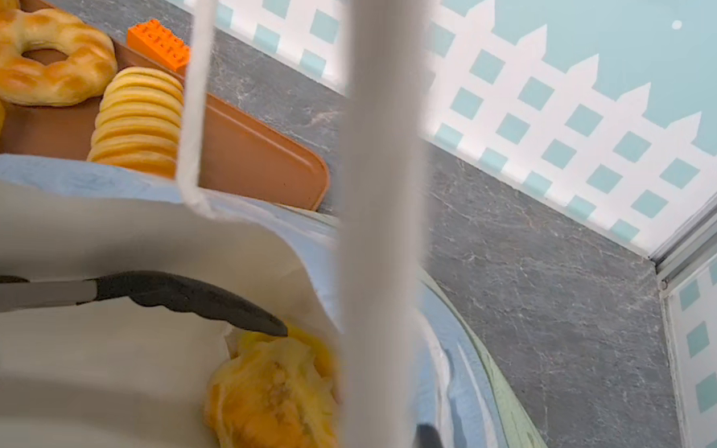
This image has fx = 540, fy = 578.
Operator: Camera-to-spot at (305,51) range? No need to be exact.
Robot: 24 inches
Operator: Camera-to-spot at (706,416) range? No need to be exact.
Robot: 20 inches
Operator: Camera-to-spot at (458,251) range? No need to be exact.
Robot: 20 inches
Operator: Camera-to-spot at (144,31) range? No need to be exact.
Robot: 20 inches
